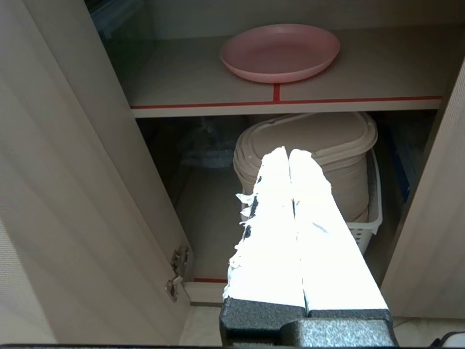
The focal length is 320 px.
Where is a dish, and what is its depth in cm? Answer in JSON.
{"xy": [280, 52], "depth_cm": 56.1}
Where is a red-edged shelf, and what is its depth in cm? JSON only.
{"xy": [285, 103], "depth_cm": 46.5}
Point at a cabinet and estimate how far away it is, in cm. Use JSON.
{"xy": [44, 147], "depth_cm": 31.8}
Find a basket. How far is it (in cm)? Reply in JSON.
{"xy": [364, 231], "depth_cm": 57.6}
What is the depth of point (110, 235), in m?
0.428
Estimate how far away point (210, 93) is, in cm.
49.7
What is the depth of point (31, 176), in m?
0.304
